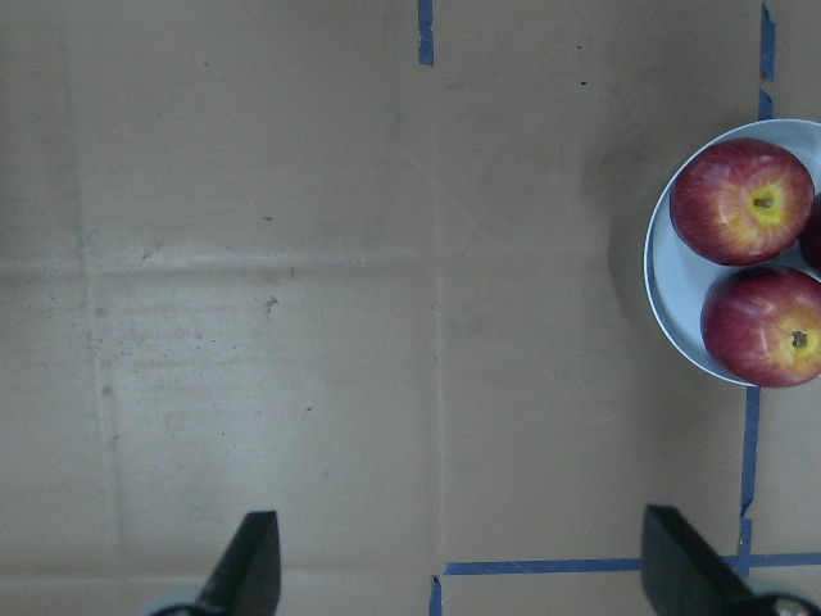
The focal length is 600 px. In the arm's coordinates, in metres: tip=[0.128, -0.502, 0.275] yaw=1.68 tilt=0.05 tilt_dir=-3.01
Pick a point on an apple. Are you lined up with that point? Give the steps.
Apple: pixel (742, 195)
Where the gripper would land: (431, 365)
Gap right in the picture ≈ 0.183 m
Gap up in the picture ≈ 0.108 m
Picture right, in the arm's axes = (cos(yaw), sin(yaw)) = (cos(1.68), sin(1.68)) = (-0.109, 0.994)
Picture up, in the arm's axes = (-sin(yaw), cos(yaw)) = (-0.994, -0.109)
Move = gap right * picture right + gap up * picture up = 0.183 * (-0.109, 0.994) + 0.108 * (-0.994, -0.109) = (-0.127, 0.170) m
Goal = tip + move = (0.128, -0.502) + (-0.127, 0.170) = (0.001, -0.332) m
Length of the move = sqrt((-0.127)^2 + 0.170^2) = 0.212 m
Lined up (within 0.02 m)? 0.212 >= 0.02, so no
